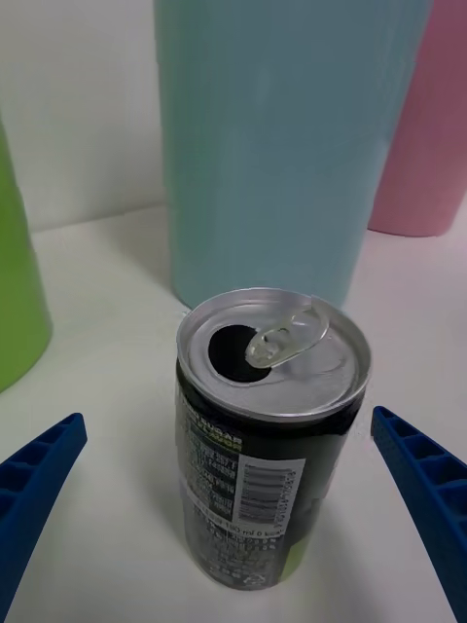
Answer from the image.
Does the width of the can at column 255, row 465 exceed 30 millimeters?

yes

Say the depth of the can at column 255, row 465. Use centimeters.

approx. 9.4 centimeters

